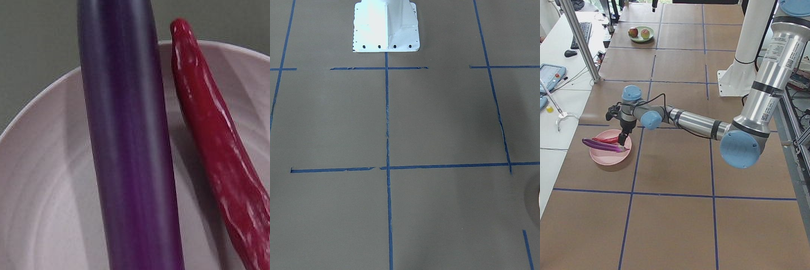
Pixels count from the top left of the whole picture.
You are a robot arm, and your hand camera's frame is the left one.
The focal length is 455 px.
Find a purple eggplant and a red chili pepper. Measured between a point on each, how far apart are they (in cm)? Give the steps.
Purple eggplant: at (134, 203), depth ≈ 21.6 cm
Red chili pepper: at (248, 211), depth ≈ 22.0 cm
Difference across the image ≈ 5.5 cm
Depth difference = 22.0 − 21.6 = 0.4 cm
Distance = √(difference across the image² + depth difference²) = √(5.5² + 0.4²) = 5.5 cm
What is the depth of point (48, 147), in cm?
27.1
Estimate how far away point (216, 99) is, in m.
0.24
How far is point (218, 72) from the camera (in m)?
0.26
